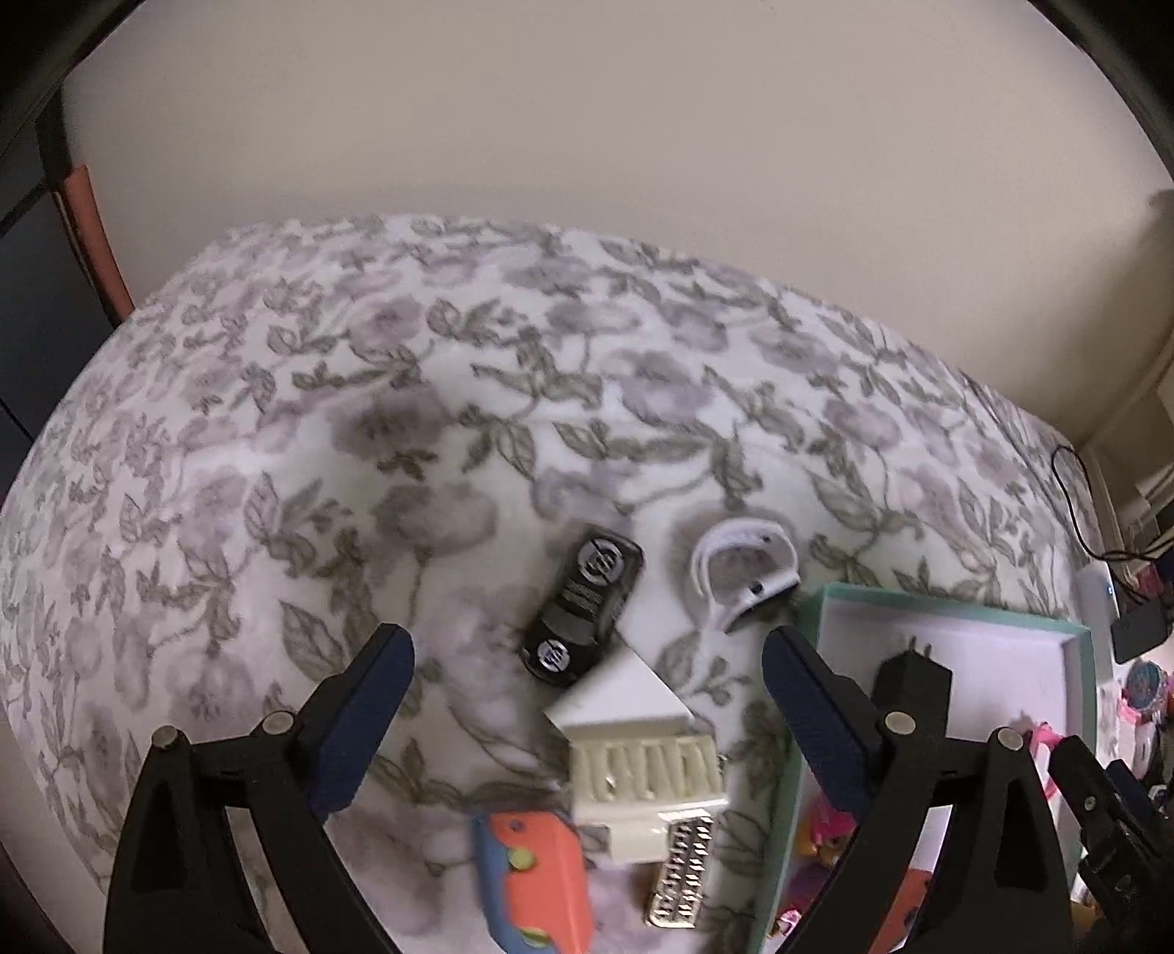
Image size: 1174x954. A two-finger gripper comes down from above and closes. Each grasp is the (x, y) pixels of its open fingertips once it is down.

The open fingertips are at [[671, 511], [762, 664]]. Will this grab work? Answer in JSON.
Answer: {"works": true}

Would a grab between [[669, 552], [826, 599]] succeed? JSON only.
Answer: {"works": false, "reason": "blocked"}

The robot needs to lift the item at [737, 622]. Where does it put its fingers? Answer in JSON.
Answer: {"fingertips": [[656, 595], [806, 561]]}

